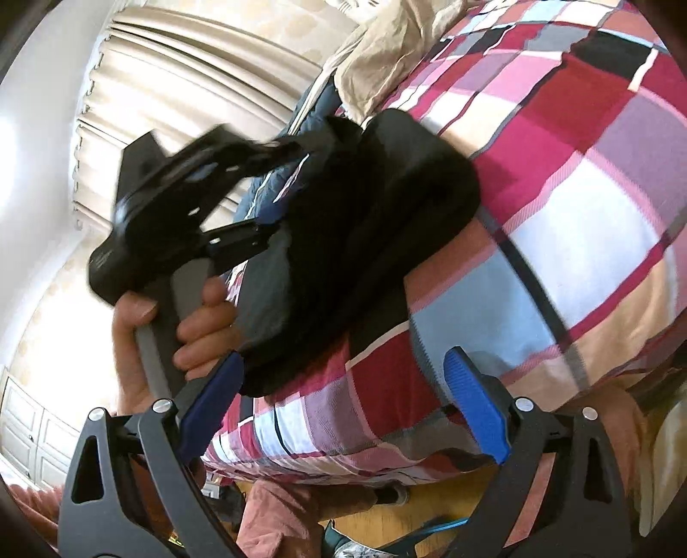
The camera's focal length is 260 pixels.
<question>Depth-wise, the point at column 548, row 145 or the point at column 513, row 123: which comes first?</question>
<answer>The point at column 548, row 145</answer>
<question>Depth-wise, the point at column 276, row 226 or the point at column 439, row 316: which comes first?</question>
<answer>The point at column 439, row 316</answer>
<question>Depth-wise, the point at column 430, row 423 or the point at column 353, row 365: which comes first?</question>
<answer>The point at column 430, row 423</answer>
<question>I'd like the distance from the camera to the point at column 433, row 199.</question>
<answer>Roughly 5.5 in</answer>
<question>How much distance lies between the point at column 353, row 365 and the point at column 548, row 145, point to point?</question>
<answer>Roughly 7.4 in</answer>
